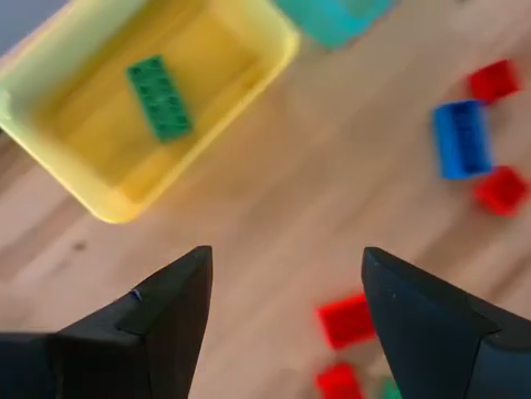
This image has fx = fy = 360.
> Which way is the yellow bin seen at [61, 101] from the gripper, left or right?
Left.
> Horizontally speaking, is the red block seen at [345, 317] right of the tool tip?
Yes.
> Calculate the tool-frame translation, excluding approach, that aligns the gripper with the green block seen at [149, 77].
Left: 0.098 m / up: 0.052 m.
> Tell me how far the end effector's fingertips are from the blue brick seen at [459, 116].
~0.273 m.
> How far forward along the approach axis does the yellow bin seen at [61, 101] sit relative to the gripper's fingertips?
~0.204 m.
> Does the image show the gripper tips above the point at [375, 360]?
Yes.
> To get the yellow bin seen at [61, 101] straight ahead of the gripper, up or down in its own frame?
Up.
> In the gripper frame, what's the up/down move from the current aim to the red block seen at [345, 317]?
Down: 0.140 m.
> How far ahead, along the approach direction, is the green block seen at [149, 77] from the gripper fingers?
~0.200 m.
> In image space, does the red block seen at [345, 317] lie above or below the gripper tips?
Below.
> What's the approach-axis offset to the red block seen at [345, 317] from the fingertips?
~0.157 m.
